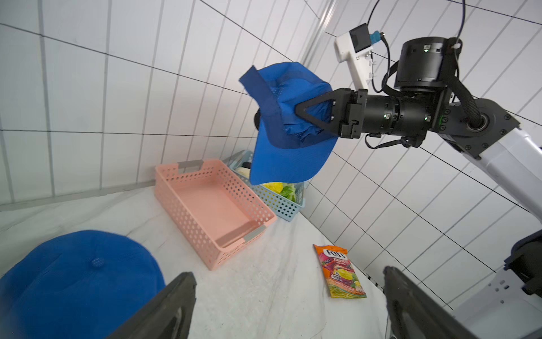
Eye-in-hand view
Who's closer to the camera, the blue baseball cap at x=294, y=145 or the pink basket? Answer: the blue baseball cap
Find the true width of the pink basket. Answer: 21.4 cm
